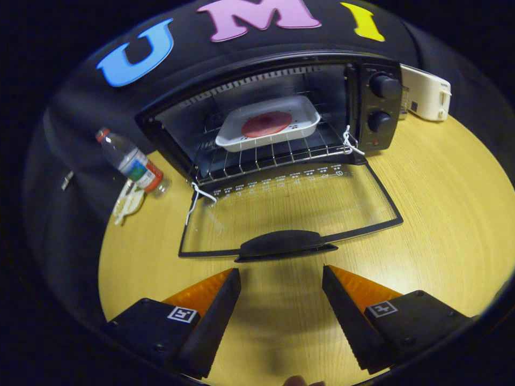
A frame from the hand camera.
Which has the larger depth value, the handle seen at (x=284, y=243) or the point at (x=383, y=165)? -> point at (x=383, y=165)
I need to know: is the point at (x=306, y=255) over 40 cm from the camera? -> no
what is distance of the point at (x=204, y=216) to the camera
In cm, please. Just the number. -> 30.6
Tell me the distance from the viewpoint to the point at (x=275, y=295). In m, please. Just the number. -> 0.172
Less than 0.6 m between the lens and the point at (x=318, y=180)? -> yes
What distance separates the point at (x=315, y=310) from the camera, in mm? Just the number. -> 141
